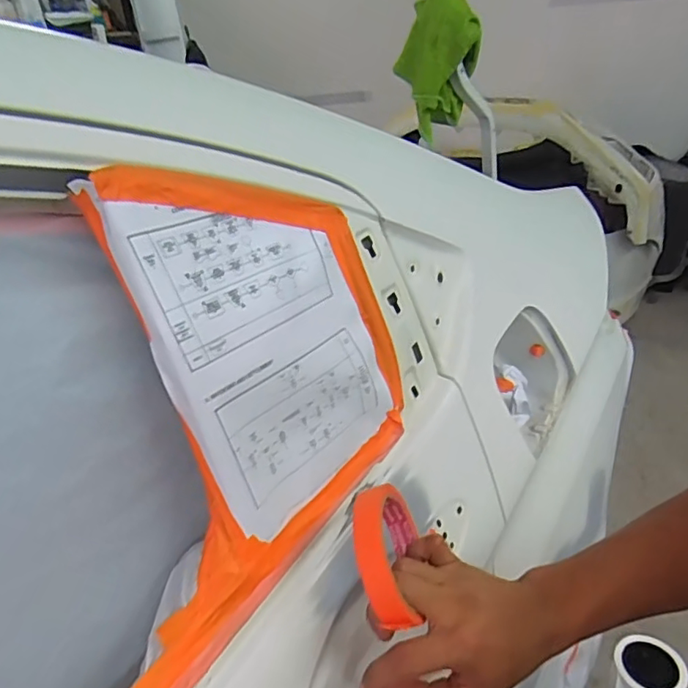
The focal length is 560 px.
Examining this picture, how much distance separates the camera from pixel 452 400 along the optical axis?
1.955 ft

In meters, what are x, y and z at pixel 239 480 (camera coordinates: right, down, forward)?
(-0.071, 0.093, 0.387)

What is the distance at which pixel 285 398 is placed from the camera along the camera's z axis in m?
0.426

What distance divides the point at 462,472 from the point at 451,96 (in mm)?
654

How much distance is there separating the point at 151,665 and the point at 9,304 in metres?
0.234

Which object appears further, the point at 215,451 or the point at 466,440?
the point at 466,440

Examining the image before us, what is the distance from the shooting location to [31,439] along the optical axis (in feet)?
1.161

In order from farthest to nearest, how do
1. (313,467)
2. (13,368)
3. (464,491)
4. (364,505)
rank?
(464,491), (313,467), (364,505), (13,368)

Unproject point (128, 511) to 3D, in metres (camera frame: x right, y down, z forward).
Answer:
(-0.148, 0.116, 0.393)

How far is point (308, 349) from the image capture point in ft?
1.468

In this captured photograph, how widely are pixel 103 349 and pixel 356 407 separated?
208 millimetres

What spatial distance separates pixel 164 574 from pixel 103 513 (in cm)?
6.5

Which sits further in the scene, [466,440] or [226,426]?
[466,440]

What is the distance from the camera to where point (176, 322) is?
1.206 feet

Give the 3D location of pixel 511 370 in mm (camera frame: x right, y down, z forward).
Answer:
(211, 33, 701)

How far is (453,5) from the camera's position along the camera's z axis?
2.788 feet

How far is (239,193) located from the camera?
0.427 metres

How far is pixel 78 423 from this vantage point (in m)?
0.367

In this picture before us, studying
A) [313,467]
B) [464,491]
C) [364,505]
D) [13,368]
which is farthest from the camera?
[464,491]

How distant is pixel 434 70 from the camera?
91.9 centimetres

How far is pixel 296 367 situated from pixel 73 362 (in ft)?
0.497

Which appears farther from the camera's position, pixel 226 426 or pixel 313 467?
pixel 313 467

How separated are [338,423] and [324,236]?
0.159 metres
